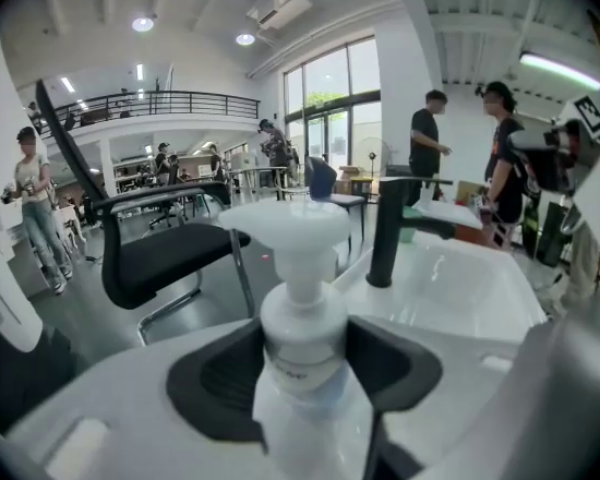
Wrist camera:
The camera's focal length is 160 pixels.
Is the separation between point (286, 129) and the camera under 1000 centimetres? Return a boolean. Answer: true
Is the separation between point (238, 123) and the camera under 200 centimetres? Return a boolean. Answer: false
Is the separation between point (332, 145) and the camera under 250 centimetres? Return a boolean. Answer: false
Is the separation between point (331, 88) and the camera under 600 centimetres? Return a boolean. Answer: true
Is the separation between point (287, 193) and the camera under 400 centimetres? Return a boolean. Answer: true
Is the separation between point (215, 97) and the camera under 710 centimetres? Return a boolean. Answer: true
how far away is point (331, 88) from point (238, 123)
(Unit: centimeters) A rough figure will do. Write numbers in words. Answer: three hundred one centimetres
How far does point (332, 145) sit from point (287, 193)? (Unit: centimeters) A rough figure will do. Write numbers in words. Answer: three hundred thirty-three centimetres
